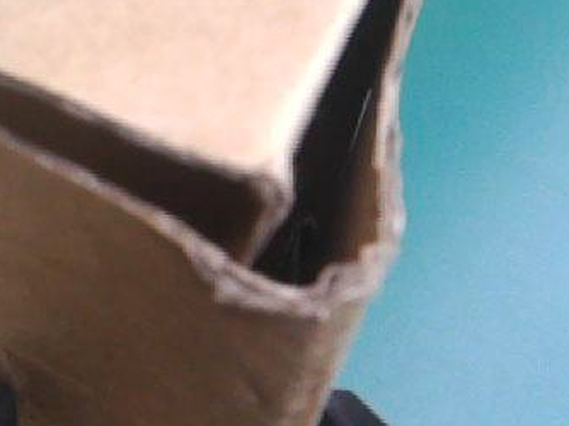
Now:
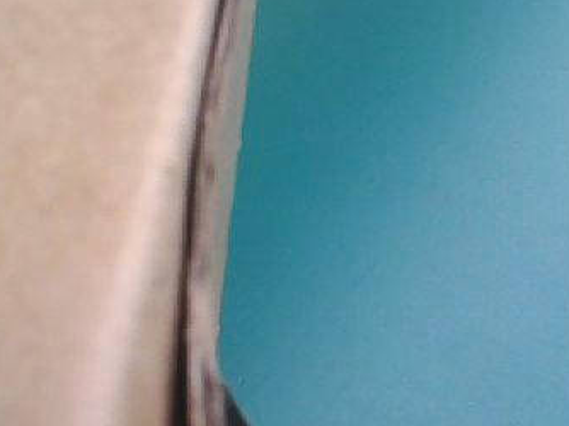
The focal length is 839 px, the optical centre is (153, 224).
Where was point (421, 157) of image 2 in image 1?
[488, 141]
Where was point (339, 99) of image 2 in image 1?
[417, 79]
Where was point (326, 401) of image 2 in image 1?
[371, 345]
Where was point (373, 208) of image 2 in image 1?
[437, 182]
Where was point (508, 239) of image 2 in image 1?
[560, 225]
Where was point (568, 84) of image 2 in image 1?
out of view
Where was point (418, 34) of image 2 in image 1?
[500, 27]
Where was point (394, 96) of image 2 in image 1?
[469, 82]
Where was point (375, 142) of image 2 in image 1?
[446, 122]
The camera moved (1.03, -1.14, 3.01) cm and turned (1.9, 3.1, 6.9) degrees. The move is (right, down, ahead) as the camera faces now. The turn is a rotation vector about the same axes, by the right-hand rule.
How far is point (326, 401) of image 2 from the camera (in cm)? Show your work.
In image 1: (371, 345)
Lens distortion: small
With the camera's turn undone = (371, 345) rotated by (-1.9, -3.1, -6.9) degrees = (339, 348)
Shift in y = 348 - 401 = -53 px
Pixels from centre = 348 - 224 = 124 px
Depth = (focal length * move down - pixels from centre * move ahead) / shift = (839 * (-1.14) - 124 * 3.01) / (-53) = (-956.46 - 373.24) / (-53) = -1329.7 / (-53) = 25.1 cm
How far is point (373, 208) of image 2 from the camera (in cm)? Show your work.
In image 1: (437, 182)
Lens distortion: small
With the camera's turn undone = (437, 182) rotated by (-1.9, -3.1, -6.9) degrees = (382, 180)
Shift in y = 180 - 208 = -28 px
Pixels from centre = 180 - 224 = -44 px
Depth = (focal length * move down - pixels from centre * move ahead) / shift = (839 * (-1.14) - (-44) * 3.01) / (-28) = (-956.46 - (-132.44)) / (-28) = -824.02 / (-28) = 29.4 cm
